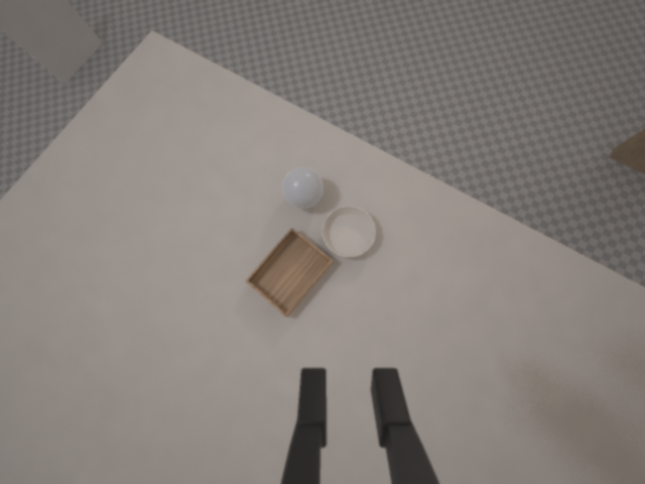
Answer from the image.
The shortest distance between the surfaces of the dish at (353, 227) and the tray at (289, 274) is 0.9 centimeters.
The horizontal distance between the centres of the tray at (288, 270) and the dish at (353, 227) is 9.7 centimeters.
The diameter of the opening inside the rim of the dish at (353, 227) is 7.0 centimeters.
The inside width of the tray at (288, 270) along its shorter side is 6.7 centimeters.
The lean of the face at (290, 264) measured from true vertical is 90°.
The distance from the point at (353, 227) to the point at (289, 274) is 11.1 centimeters.
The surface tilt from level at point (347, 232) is 0°.
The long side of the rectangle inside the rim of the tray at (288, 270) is 9.0 centimeters.
